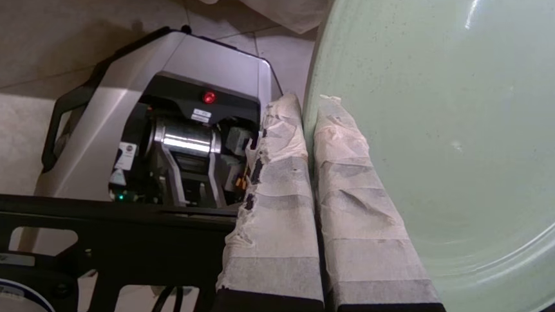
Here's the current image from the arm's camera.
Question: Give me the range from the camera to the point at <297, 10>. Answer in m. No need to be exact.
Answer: 0.78 m

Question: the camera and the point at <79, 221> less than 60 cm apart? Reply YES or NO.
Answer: YES

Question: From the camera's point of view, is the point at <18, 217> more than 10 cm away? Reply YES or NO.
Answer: YES

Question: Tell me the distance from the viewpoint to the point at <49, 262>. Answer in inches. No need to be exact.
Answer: 10 in

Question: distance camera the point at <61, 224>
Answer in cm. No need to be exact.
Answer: 26 cm

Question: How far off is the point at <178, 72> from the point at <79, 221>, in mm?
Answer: 652 mm

